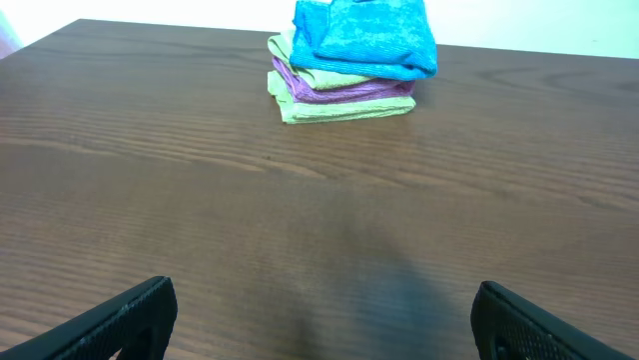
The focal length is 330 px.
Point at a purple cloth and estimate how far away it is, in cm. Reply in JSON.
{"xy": [377, 88], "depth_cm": 35.9}
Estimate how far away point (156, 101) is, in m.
0.406
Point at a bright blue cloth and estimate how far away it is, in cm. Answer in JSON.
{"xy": [360, 36], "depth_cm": 32.6}
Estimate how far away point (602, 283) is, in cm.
24.3
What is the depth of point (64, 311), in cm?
22.0
